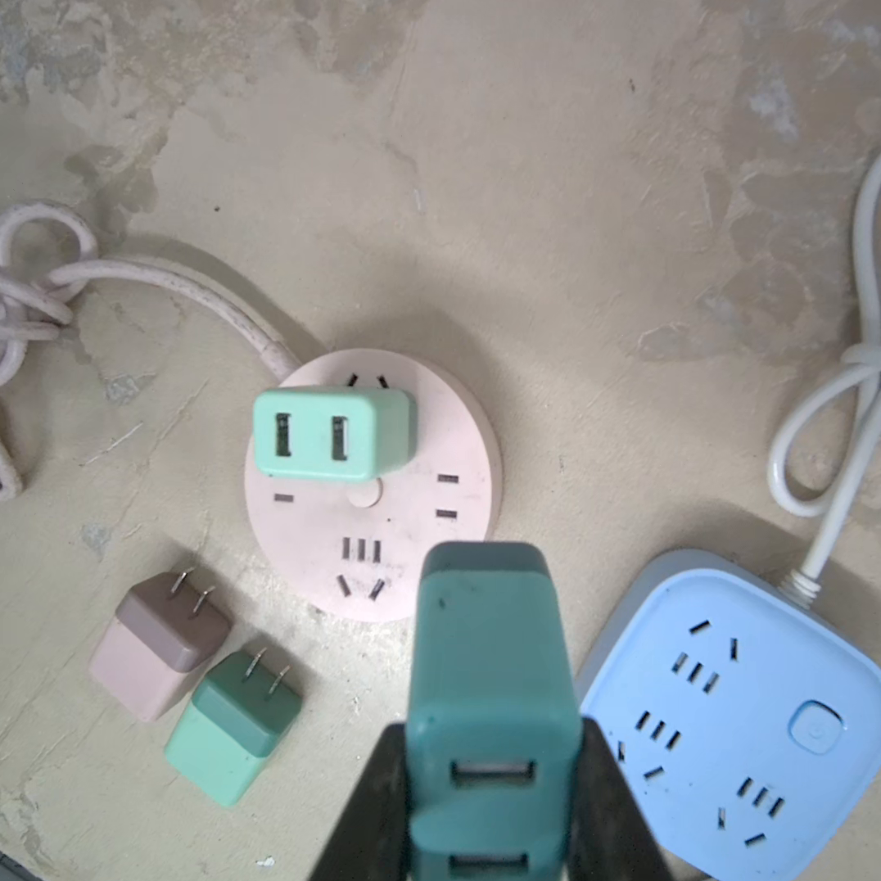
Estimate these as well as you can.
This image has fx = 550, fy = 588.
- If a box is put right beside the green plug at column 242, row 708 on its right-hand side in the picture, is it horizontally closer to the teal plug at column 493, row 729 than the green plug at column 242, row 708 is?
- Yes.
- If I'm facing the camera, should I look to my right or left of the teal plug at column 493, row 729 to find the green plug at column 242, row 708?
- Right.
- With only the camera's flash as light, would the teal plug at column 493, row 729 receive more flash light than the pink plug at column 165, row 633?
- Yes.
